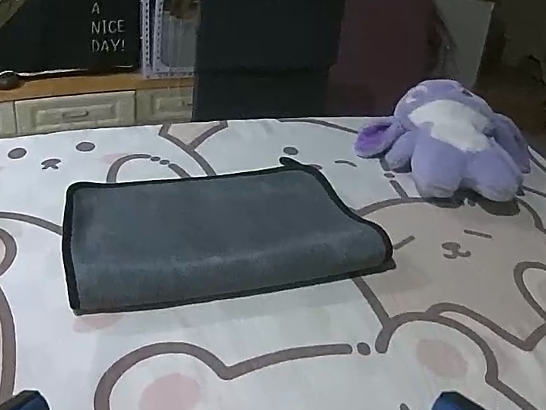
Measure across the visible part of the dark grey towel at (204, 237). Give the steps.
True span ≈ 30.0 cm
Opposite edges: (63, 250), (369, 222)
Span in pixels = √((369 − 63)² + (250 − 222)²) = 307 px
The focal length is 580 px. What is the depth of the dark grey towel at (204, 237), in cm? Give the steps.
Distance = focal length × true span / span in pixels = 580 × 30.0 / 307 = 56.7 cm
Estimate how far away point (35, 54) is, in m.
2.071
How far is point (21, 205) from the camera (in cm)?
59.3
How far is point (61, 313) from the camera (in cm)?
47.2
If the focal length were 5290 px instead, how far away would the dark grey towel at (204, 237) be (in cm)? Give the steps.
Distance = focal length × true span / span in pixels = 5290 × 30.0 / 307 = 516.9 cm
